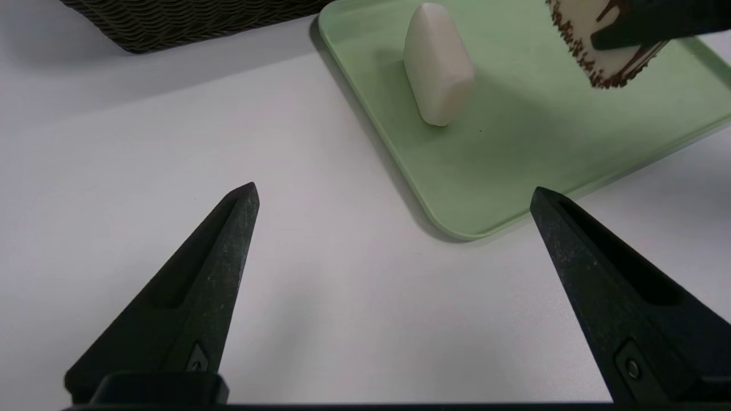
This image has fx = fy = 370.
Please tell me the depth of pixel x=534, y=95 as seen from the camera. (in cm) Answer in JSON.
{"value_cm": 34.5}
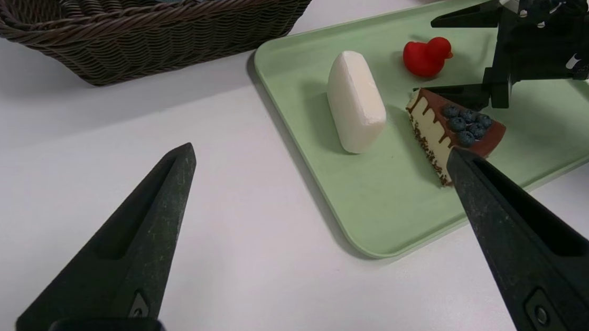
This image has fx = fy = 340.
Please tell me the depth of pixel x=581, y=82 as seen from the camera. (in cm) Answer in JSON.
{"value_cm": 42.4}
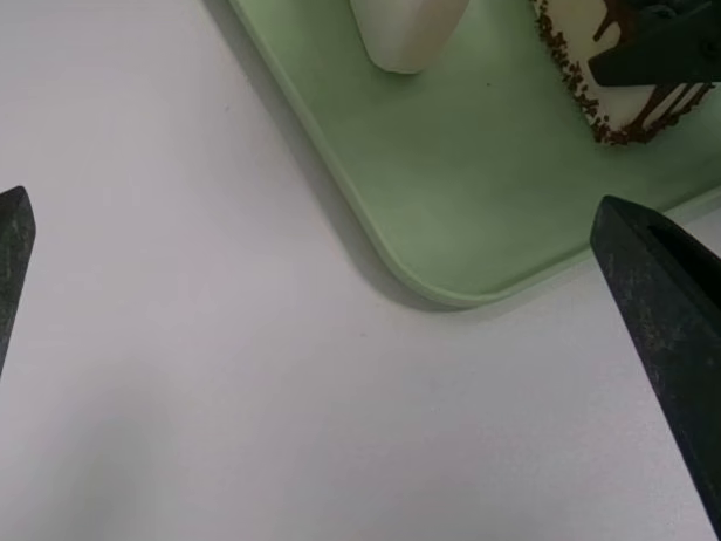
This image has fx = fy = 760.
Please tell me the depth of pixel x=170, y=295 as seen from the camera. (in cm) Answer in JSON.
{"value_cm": 26.2}
